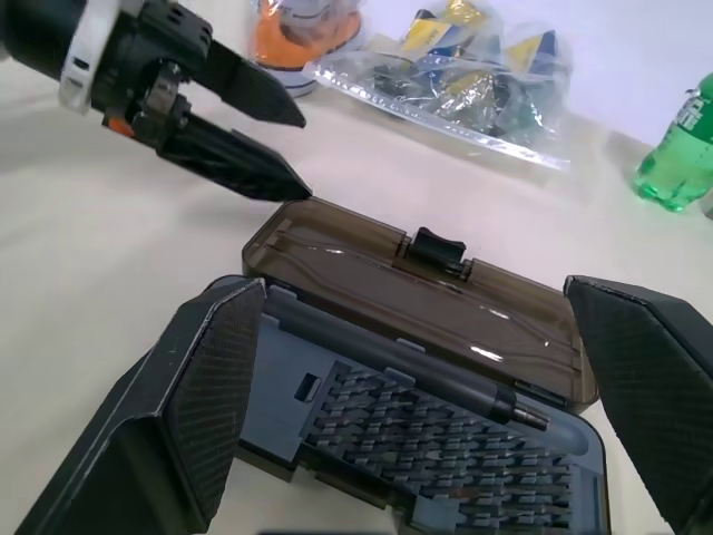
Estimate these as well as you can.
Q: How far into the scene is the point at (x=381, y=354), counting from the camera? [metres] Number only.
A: 0.206
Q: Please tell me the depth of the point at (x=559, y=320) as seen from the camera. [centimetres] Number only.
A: 27.0
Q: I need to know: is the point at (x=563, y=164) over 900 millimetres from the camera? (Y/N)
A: N
